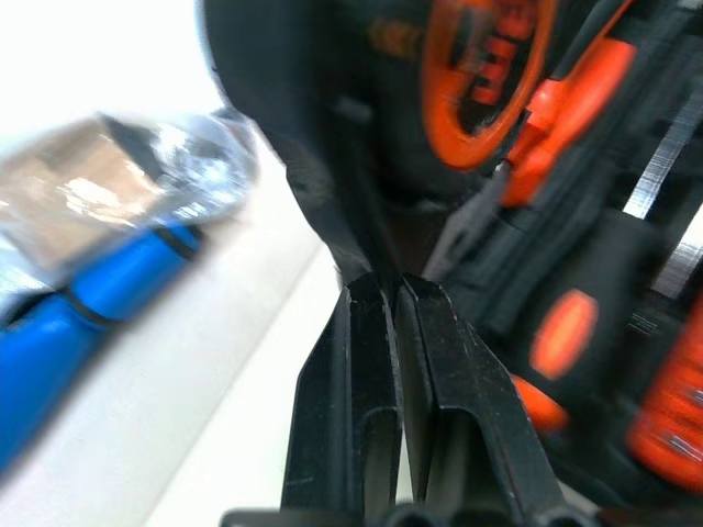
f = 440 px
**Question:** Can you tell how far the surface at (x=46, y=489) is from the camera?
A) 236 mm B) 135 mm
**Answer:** A

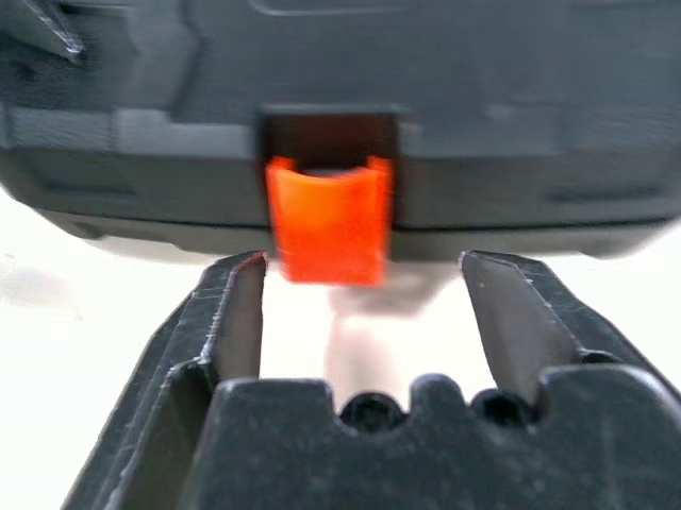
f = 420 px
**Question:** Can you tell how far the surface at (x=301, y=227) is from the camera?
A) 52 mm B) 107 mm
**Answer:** B

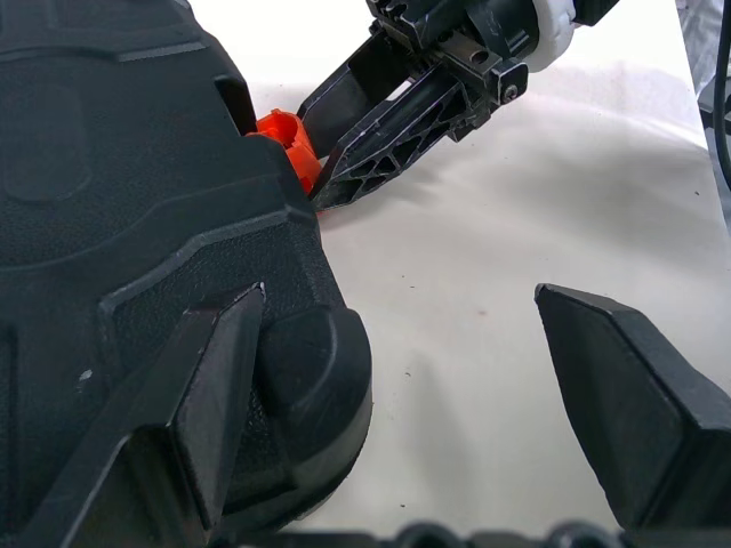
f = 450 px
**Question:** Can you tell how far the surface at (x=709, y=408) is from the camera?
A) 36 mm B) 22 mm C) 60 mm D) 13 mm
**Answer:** C

